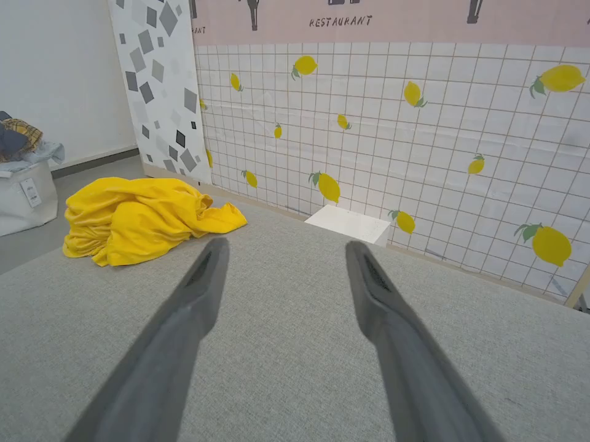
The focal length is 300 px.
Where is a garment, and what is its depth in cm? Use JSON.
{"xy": [131, 217], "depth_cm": 38.2}
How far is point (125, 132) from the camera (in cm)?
192.1
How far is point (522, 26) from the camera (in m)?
0.583
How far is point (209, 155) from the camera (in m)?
1.282
